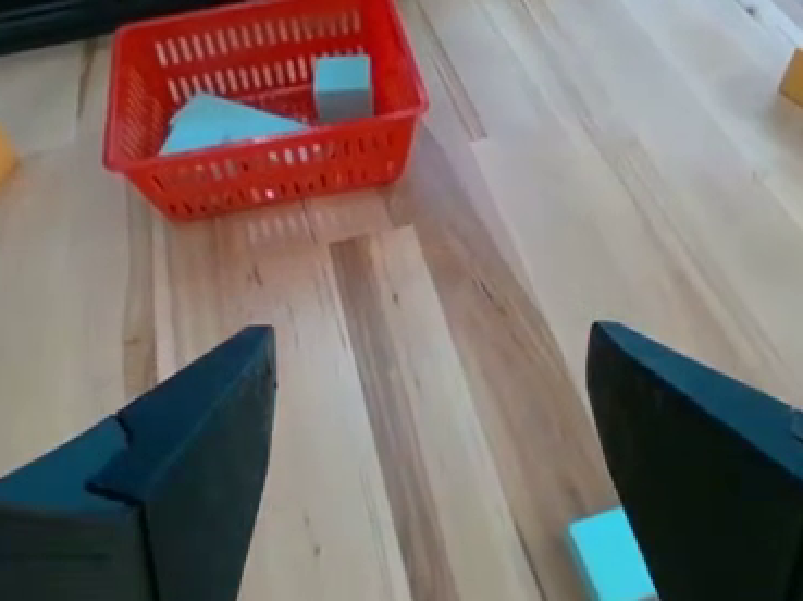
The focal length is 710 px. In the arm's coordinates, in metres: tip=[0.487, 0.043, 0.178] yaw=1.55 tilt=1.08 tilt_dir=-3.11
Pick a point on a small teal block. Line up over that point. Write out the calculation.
Small teal block: at (610, 558)
Going straight down, the gripper lands: below the image
Offset right in the image ≈ 0.056 m
Offset up in the image ≈ 0.018 m
Image right, in the arm's axes = (cos(yaw), sin(yaw)) = (cos(1.55), sin(1.55)) = (0.021, 1.000)
Image up, in the arm's axes = (-sin(yaw), cos(yaw)) = (-1.000, 0.021)
Move = offset right × image right + offset up × image up = 0.056 × (0.021, 1.000) + 0.018 × (-1.000, 0.021) = (-0.017, 0.056) m
New position = tip + move = (0.487, 0.043) + (-0.017, 0.056) = (0.470, 0.099) m
Distance to move = √((-0.017)² + 0.056²) = 0.059 m
Lined up before moving (within 0.02 m)? 0.059 ≥ 0.02, so no
